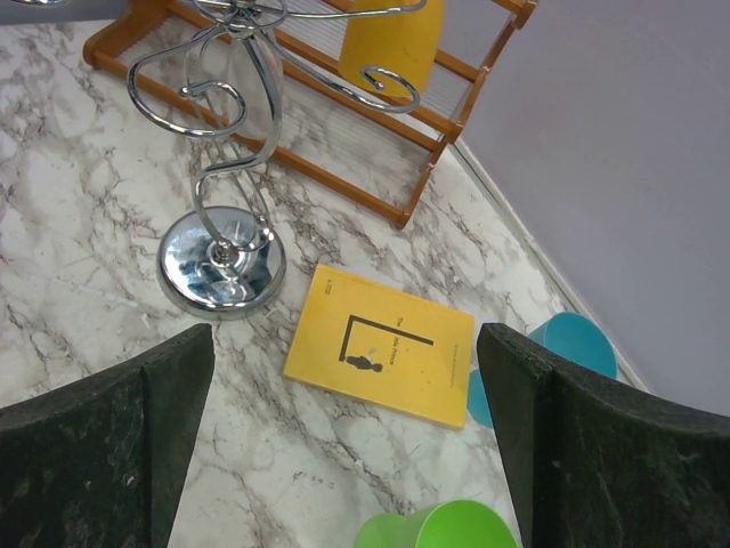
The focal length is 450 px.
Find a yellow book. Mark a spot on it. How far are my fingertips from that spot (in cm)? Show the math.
Where the fingertips would meet: at (346, 331), depth ≈ 14.9 cm
Yellow book: at (382, 357), depth ≈ 52.3 cm
Forward = object depth − fingertip depth = 52.3 − 14.9 = 37.4 cm
Right of the fingertips ≈ 2.5 cm
Down from the fingertips ≈ 7.7 cm
Total distance = √(forward² + right² + down²) = √(37.4² + 2.5² + 7.7²) = 38.3 cm
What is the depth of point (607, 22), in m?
0.536
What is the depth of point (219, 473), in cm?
43.1
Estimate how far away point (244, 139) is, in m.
0.619
